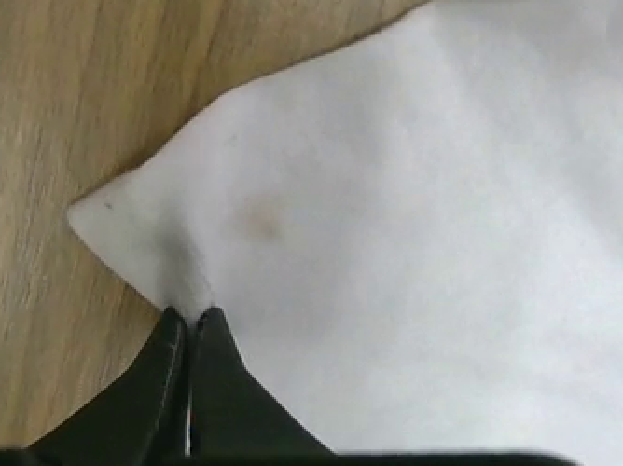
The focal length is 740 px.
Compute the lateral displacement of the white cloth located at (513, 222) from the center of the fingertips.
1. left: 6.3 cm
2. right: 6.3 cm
2
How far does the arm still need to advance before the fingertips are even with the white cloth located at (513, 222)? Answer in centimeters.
1.1 cm
